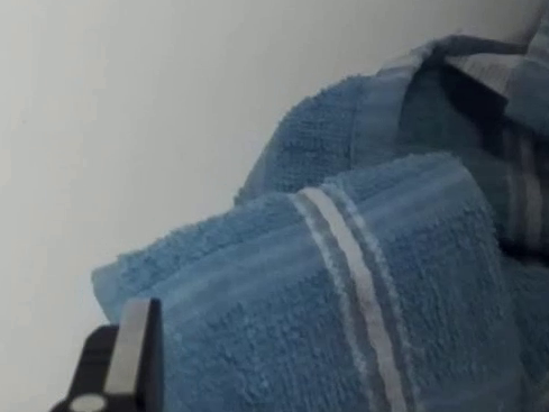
From this vantage point, how far off is the spot at <46, 88>?
A. 578 mm
B. 270 mm
=> B
What distance is there between the spot at <46, 88> and the spot at <527, 330>?
A. 73 mm
B. 114 mm
C. 277 mm
D. 177 mm
=> D
Which one's further back, the spot at <527, 330> or the spot at <386, 393>?
A. the spot at <527, 330>
B. the spot at <386, 393>
=> A
Range to the spot at <336, 67>?
A. 688 mm
B. 1102 mm
C. 429 mm
D. 268 mm
=> D
What's the camera depth reading for the spot at <293, 358>?
A. 759 mm
B. 1583 mm
C. 174 mm
D. 364 mm
=> C
Please tell me the depth of the spot at <454, 362> as seen from the camera.
A. 183 mm
B. 40 mm
C. 85 mm
=> A
what is distance of the spot at <477, 355> to the camera
A. 271 mm
B. 126 mm
C. 399 mm
D. 185 mm
=> D
